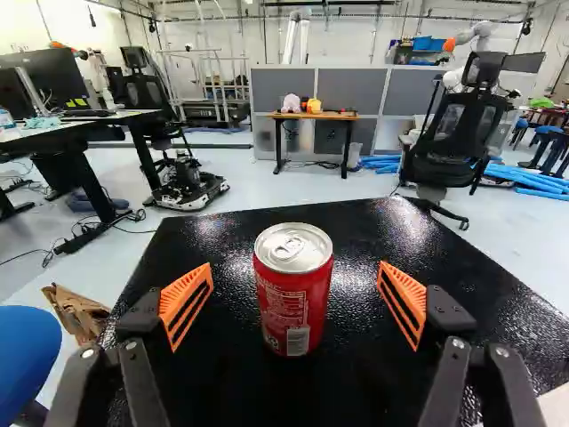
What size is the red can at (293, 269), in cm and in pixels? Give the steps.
Real size: about 11.4 cm
Edges: (293, 222), (293, 356)
Size in the image = 356 - 222 = 134 px
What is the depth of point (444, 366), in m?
0.095
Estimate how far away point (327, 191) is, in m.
2.346
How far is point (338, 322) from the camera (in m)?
0.213
